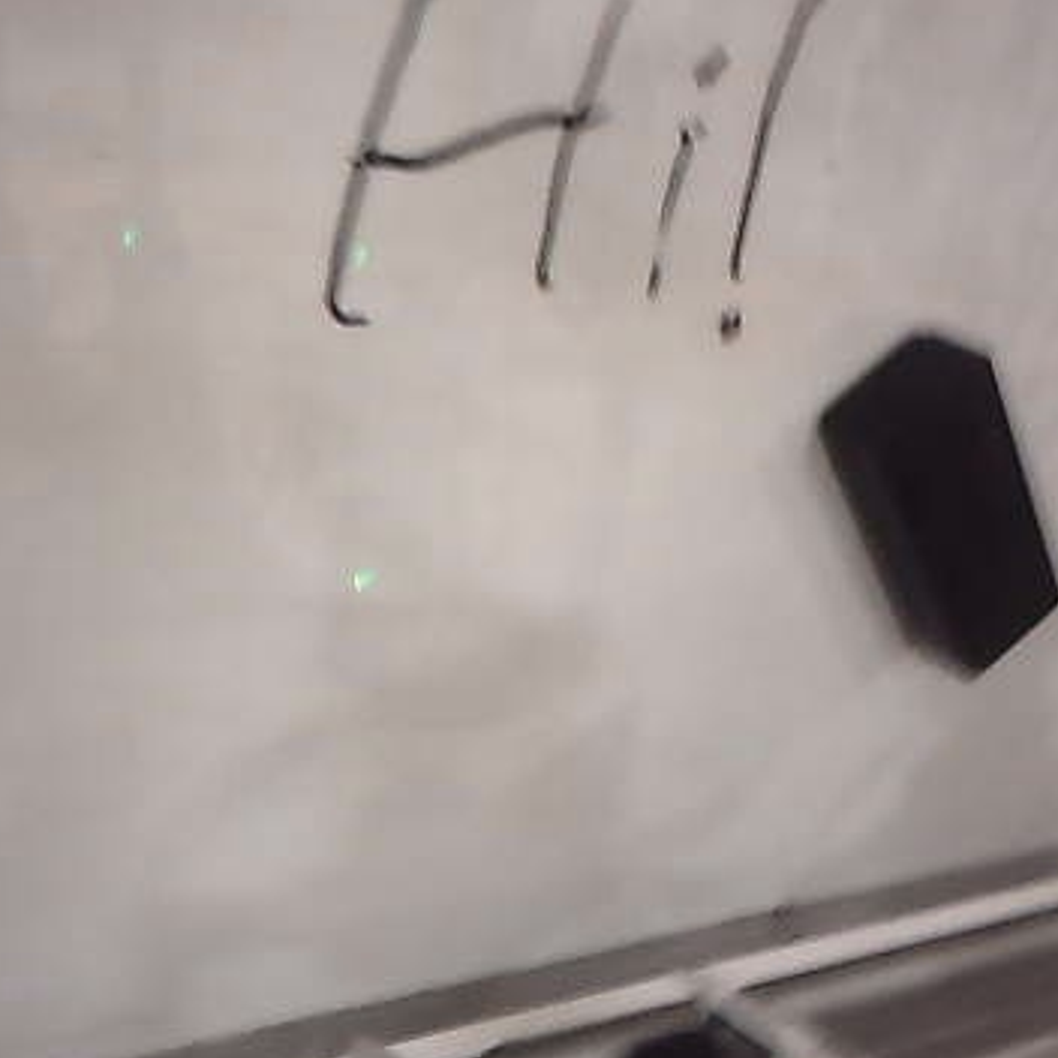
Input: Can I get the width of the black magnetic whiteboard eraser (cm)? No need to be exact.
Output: 6 centimeters
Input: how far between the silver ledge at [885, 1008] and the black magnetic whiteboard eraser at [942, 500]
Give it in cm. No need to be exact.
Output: 21 centimeters
